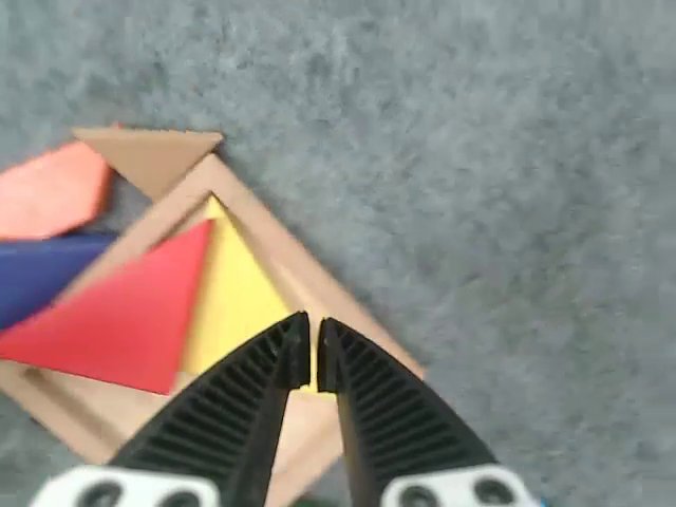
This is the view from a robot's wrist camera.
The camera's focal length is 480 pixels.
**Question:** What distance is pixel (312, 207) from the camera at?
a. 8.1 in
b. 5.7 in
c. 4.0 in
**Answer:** a

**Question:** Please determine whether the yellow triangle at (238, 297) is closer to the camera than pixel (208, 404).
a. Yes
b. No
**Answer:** b

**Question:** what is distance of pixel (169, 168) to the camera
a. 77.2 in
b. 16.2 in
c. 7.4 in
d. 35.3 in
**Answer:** c

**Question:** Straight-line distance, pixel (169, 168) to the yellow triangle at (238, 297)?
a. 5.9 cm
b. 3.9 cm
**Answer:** a

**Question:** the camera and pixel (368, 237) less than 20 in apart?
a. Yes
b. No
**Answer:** a

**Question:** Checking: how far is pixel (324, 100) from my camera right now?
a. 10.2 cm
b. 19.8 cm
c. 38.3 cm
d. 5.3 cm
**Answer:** b

